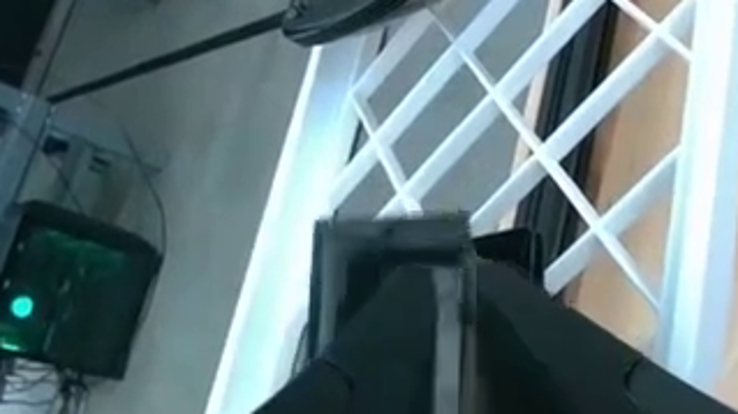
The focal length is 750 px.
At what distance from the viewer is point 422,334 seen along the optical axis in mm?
81

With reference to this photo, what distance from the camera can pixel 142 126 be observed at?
3.06 meters

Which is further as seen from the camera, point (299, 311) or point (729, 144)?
point (299, 311)

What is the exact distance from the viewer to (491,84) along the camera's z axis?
0.19 meters

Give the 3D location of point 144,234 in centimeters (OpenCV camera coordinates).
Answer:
(-78.0, 9.5, 264.0)

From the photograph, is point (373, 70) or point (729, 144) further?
point (373, 70)

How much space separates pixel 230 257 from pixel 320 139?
6.476 ft

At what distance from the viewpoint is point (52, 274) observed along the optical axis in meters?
2.32

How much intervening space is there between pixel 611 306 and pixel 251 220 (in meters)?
1.90

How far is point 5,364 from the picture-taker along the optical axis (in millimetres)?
2527

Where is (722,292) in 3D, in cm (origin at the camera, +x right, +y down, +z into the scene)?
(6.3, 1.5, 13.1)

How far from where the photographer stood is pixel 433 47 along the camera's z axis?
0.22m

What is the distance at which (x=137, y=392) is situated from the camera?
2.30 m

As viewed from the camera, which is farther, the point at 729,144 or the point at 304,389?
the point at 729,144

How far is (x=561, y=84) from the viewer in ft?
1.13

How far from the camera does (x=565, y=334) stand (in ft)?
0.26

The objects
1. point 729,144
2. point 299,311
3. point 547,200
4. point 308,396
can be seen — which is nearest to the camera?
point 308,396

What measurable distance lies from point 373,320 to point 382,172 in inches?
5.90

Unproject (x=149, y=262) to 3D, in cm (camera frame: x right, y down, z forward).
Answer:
(-71.1, 17.8, 245.9)

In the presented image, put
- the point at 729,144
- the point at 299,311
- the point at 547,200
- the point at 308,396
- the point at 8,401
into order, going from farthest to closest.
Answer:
1. the point at 8,401
2. the point at 547,200
3. the point at 299,311
4. the point at 729,144
5. the point at 308,396

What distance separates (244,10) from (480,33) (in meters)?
2.65

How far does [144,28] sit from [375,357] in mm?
3677

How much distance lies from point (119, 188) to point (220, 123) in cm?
69.1
